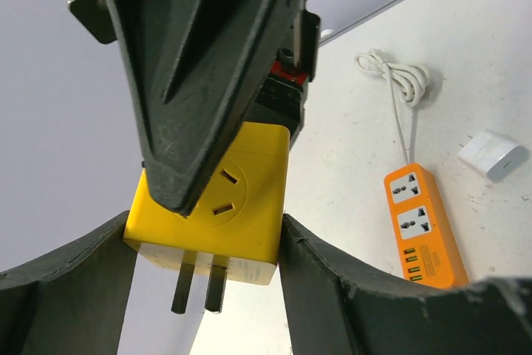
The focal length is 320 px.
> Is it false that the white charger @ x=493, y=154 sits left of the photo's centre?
yes
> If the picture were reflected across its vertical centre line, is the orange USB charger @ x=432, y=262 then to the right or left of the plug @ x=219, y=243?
left
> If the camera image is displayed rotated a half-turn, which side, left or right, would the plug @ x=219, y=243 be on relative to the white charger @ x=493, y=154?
right
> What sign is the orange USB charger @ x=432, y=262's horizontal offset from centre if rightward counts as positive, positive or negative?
positive
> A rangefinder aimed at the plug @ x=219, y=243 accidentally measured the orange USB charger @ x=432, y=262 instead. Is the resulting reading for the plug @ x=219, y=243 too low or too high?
too high
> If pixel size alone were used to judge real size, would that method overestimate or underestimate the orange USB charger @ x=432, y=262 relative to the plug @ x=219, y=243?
underestimate
